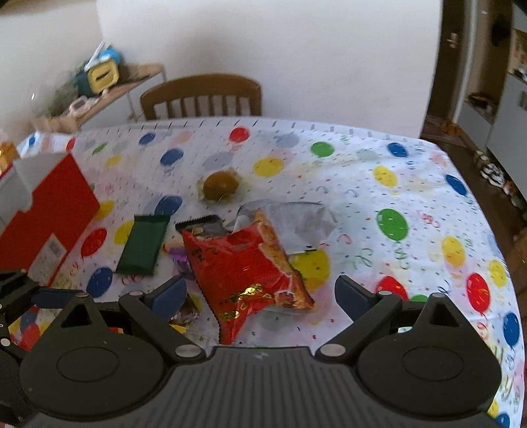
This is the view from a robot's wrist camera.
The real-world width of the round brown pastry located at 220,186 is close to 5.1 centimetres.
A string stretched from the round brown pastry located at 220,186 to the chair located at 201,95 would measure 59.8 centimetres.
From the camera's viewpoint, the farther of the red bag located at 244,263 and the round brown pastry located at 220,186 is the round brown pastry.
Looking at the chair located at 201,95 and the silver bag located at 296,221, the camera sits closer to the silver bag.
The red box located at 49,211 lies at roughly 23.5 centimetres from the camera.
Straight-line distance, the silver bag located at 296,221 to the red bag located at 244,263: 9.2 centimetres.
